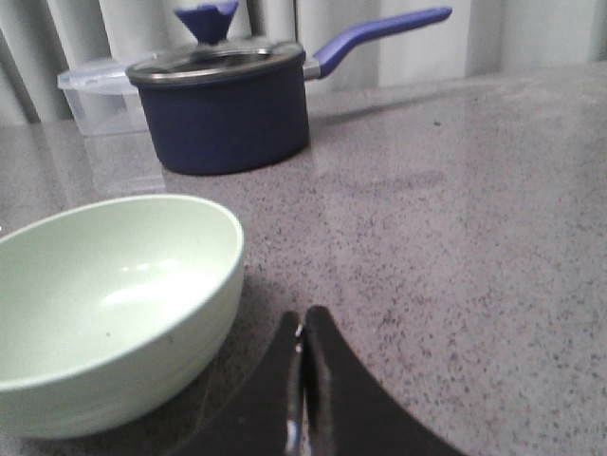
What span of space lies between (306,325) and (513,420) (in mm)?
114

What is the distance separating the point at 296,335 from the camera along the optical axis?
0.318 feet

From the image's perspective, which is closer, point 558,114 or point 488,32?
point 558,114

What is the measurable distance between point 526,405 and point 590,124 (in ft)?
1.132

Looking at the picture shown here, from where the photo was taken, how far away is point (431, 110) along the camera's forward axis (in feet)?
1.733

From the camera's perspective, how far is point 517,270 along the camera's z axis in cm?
24.9

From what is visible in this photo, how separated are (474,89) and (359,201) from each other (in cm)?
32.6

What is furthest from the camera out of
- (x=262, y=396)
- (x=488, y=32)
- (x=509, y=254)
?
(x=488, y=32)

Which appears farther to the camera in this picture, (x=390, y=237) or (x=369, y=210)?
(x=369, y=210)

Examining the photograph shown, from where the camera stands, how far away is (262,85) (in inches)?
15.33

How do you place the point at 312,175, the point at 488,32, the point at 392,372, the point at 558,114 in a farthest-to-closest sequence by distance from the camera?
the point at 488,32 → the point at 558,114 → the point at 312,175 → the point at 392,372

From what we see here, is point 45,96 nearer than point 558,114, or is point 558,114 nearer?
point 558,114

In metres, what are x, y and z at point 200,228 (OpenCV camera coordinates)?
(-0.054, 0.006, 0.253)

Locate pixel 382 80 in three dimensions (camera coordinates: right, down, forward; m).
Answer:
(0.115, -0.191, 0.656)

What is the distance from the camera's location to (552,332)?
0.207 meters

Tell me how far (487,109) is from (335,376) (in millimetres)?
491

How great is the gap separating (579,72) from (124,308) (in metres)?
0.601

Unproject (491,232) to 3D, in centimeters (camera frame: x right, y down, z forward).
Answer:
(11.7, 0.9, 28.7)

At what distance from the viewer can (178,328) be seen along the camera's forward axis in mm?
162

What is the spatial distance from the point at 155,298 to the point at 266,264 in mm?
68

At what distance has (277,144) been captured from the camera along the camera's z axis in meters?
0.421

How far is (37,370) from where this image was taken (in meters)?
0.219

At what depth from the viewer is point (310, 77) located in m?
0.464
